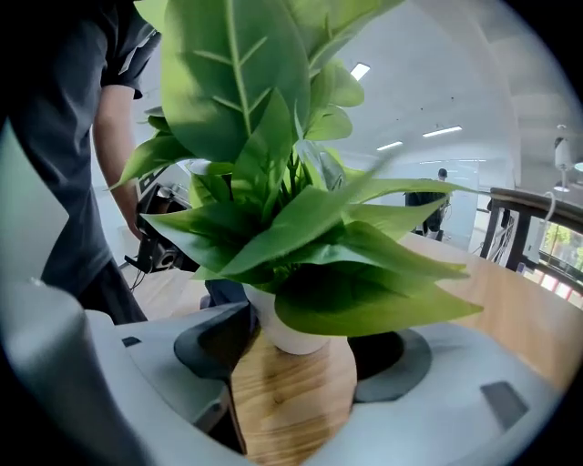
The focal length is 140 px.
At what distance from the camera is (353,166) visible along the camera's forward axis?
4990 mm

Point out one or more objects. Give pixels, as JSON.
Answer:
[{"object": "white pot", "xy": [284, 333]}, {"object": "tabletop", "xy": [292, 400]}]
